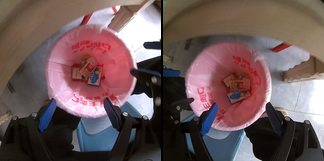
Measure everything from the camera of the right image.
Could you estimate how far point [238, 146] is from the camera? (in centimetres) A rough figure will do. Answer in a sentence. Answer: Point [238, 146] lies at roughly 26 centimetres from the camera.
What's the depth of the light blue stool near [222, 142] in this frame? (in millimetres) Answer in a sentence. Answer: Relative to the camera, the light blue stool near [222, 142] sits at a depth of 242 millimetres.
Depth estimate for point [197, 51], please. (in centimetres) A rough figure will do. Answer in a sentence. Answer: The depth of point [197, 51] is 52 centimetres.
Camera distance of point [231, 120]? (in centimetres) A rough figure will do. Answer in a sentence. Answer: In camera coordinates, point [231, 120] has a depth of 21 centimetres.
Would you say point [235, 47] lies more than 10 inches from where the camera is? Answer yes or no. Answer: no
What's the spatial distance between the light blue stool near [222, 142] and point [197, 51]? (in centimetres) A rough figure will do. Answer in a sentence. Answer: The segment joining the light blue stool near [222, 142] and point [197, 51] has a length of 67 centimetres.
